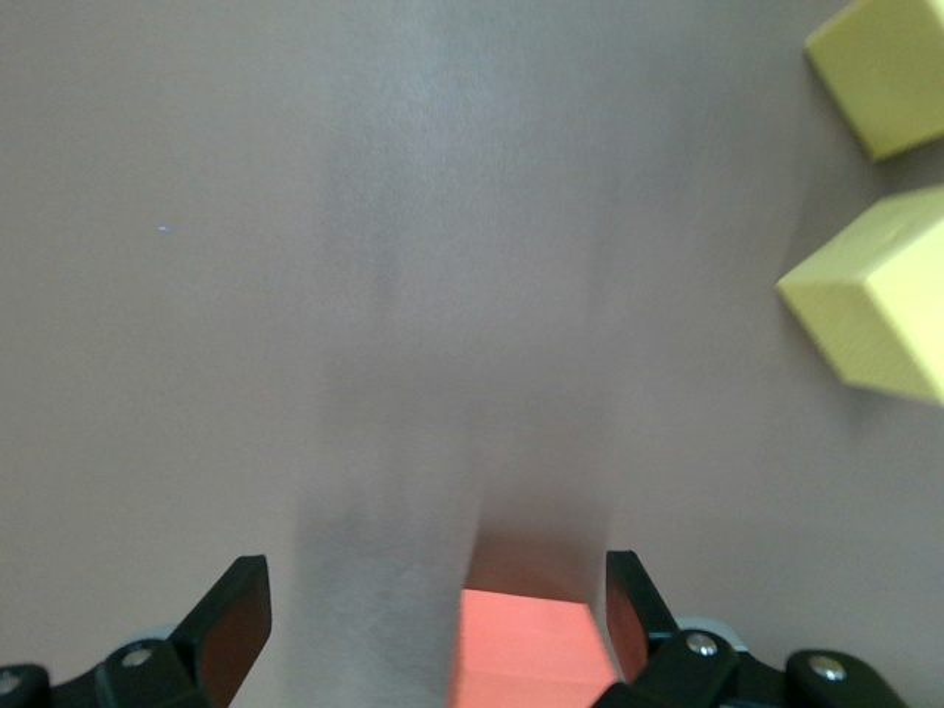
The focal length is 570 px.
To center the yellow cube at (876, 55) on the tool axis, the gripper moves 0.173 metres right and 0.172 metres up.
You point straight at the orange block after moving 0.034 metres right and 0.072 metres down.
Counting only the direction the gripper points, the yellow cube at (876, 55) is ahead of the jaw tips by 0.083 metres.
